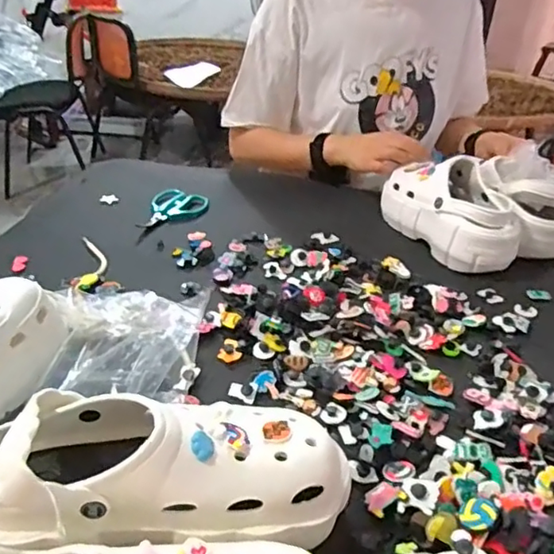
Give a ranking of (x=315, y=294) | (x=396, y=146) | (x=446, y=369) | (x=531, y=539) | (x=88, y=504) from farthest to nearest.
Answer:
(x=396, y=146)
(x=315, y=294)
(x=446, y=369)
(x=531, y=539)
(x=88, y=504)

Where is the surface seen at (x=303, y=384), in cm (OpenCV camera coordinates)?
(2.5, 10.5, 55.9)

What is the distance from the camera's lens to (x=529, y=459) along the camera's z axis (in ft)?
1.584

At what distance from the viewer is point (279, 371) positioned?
1.863 feet

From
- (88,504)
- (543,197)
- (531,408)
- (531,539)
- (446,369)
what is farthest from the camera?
(543,197)

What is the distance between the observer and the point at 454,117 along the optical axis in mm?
1160

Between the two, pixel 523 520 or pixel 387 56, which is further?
pixel 387 56

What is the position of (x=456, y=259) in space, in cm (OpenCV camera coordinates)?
(23.4, -2.2, 76.8)

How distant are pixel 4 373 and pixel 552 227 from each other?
2.340 ft

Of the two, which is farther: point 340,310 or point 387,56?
point 387,56

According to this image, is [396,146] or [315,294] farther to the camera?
[396,146]

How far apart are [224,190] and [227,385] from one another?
47.4 centimetres

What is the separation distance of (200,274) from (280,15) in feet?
1.651

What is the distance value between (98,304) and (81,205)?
1.050 ft

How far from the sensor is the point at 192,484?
1.185 feet

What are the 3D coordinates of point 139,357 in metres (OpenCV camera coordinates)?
(-0.126, 0.073, 0.513)

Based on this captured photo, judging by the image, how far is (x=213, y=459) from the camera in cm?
36.8

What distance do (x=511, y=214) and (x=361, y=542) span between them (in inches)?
19.58

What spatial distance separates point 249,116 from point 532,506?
2.647 feet

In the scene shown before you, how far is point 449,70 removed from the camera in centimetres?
108.2

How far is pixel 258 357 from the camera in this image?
0.592 m

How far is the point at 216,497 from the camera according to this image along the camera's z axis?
1.199ft

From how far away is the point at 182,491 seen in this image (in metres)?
0.359
